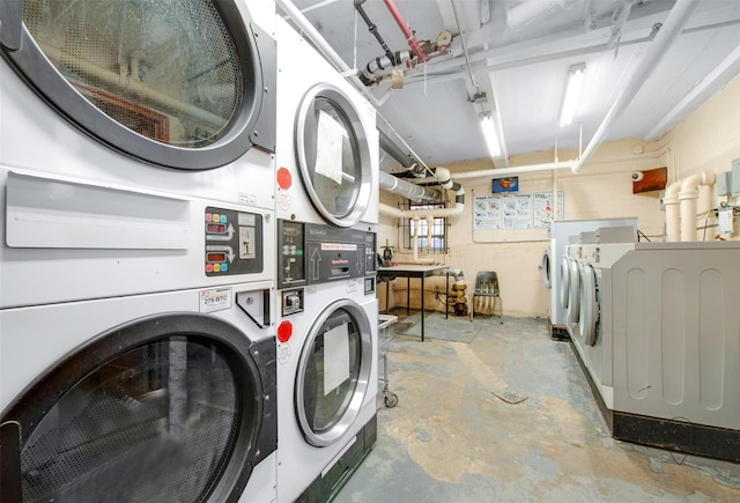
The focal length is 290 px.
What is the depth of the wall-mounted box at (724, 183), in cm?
264.6
